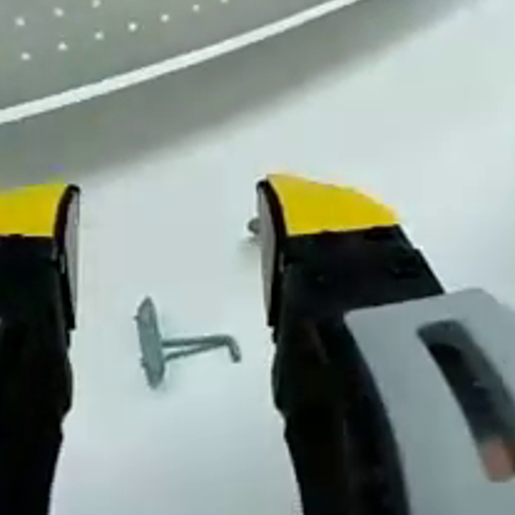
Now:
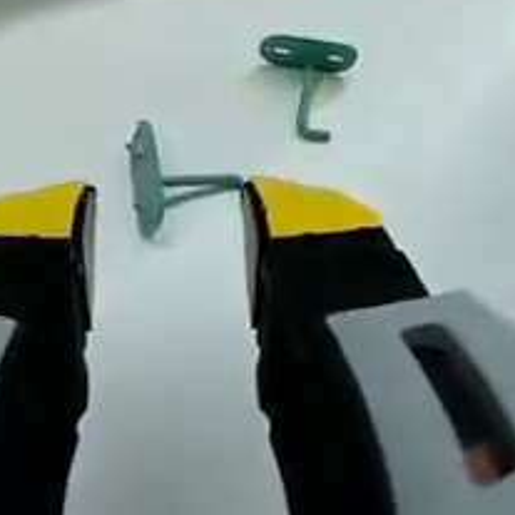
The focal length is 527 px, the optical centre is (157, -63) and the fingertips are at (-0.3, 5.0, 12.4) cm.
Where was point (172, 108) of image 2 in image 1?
[174, 280]
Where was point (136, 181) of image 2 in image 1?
[142, 344]
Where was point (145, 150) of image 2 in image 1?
[149, 320]
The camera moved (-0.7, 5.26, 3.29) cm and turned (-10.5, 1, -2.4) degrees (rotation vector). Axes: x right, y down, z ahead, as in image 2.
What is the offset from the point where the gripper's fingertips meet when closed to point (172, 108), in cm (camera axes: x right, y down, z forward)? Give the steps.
Same point in image 1: (174, 280)
Lens distortion: too large to triangulate
Estimated depth ≈ 21.6 cm
Right of the camera ≈ 0.6 cm
Down from the camera ≈ 7.3 cm
Offset = (right, down, depth) - fingertips = (0.6, 7.3, 21.6) - (-0.3, 5.0, 12.4) = (0.9, 2.3, 9.2) cm
Between the fingers? no
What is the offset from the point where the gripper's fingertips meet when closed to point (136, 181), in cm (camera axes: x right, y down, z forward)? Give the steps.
Same point in image 1: (142, 344)
Lens distortion: too large to triangulate
Estimated depth ≈ 16.8 cm
Right of the camera ≈ -0.7 cm
Down from the camera ≈ 8.4 cm
Offset = (right, down, depth) - fingertips = (-0.7, 8.4, 16.8) - (-0.3, 5.0, 12.4) = (-0.4, 3.4, 4.4) cm
Between the fingers? no
